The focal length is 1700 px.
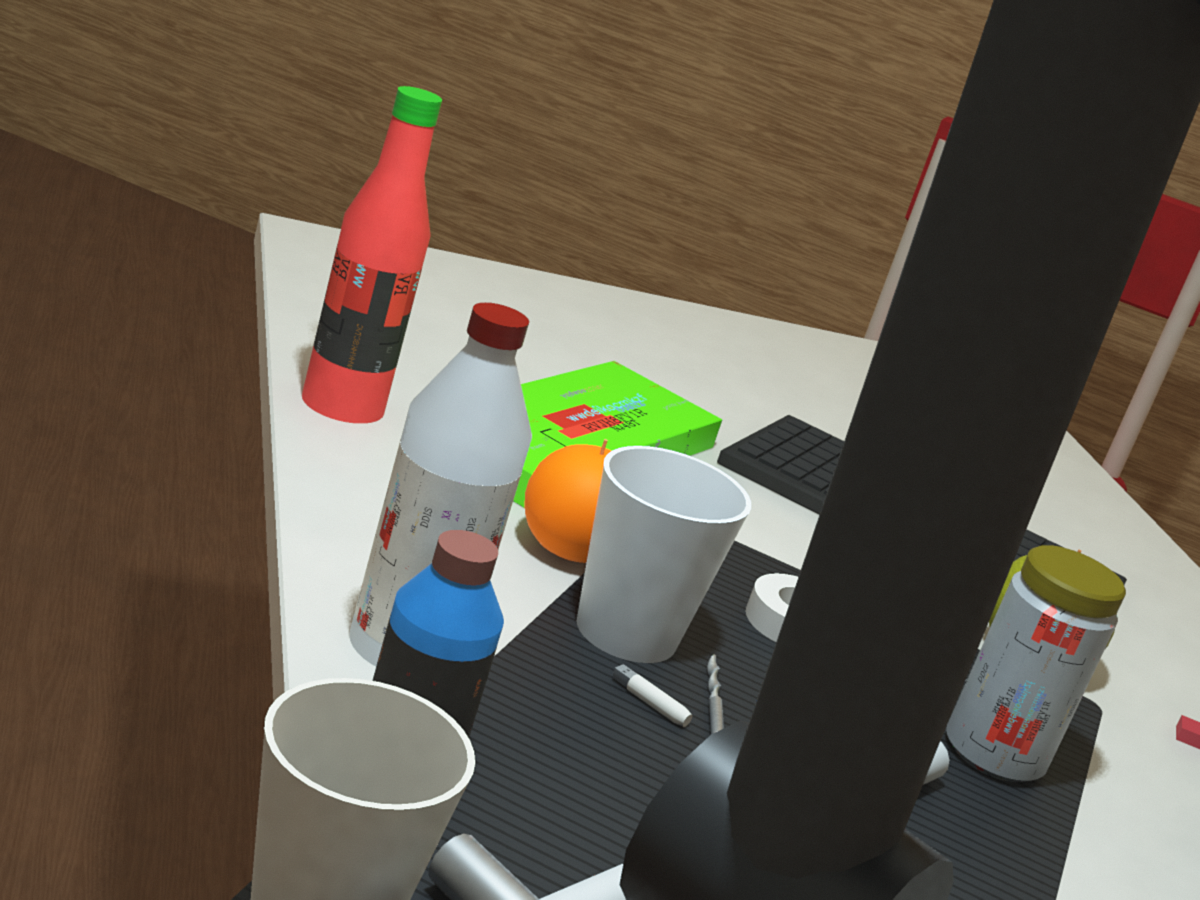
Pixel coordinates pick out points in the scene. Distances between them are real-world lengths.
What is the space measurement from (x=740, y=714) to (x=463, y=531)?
243mm

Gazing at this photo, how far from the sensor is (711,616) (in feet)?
3.570

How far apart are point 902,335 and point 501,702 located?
543 millimetres

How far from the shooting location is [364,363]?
46.22 inches

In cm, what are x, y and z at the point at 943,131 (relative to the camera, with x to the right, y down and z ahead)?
(47.6, -44.1, 236.1)

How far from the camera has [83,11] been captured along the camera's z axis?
3.635 m

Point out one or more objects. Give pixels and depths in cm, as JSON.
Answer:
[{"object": "jar", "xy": [1035, 663], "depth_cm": 97.2}]

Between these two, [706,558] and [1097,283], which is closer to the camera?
[1097,283]

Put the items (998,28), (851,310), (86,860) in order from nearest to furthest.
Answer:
(998,28)
(86,860)
(851,310)

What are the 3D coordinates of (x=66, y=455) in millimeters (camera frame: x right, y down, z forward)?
(-803, 8, 2564)

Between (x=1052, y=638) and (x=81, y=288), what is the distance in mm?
2519

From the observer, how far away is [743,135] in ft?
10.604

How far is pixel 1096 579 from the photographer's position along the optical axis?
975 mm

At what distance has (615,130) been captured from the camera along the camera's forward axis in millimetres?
3314

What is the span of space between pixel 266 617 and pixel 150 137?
1.702m

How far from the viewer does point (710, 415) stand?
1.329m

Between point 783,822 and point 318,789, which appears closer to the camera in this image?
point 783,822

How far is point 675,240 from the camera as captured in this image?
3340 millimetres
